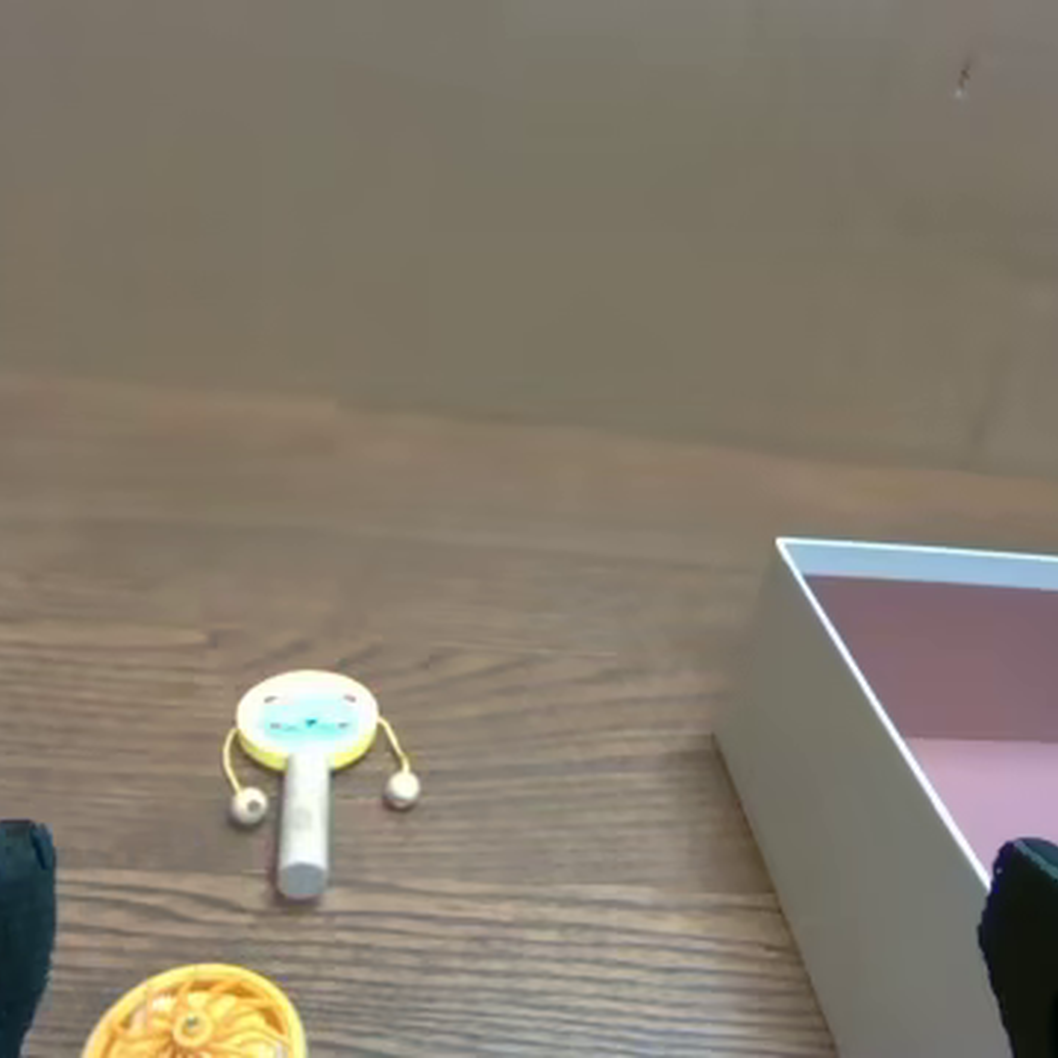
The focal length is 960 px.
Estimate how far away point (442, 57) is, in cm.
51.4
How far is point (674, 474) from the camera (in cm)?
58.5
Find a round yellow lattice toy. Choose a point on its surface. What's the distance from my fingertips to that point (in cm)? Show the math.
Where the fingertips would meet: at (518, 869), depth ≈ 9.5 cm
Round yellow lattice toy: at (207, 1012), depth ≈ 22.7 cm
Forward = object depth - fingertip depth = 22.7 - 9.5 = 13.2 cm
Right of the fingertips ≈ -7.6 cm
Down from the fingertips ≈ 8.2 cm
Distance = √(forward² + right² + down²) = √(13.2² + (-7.6)² + 8.2²) = 17.3 cm
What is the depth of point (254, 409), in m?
0.581
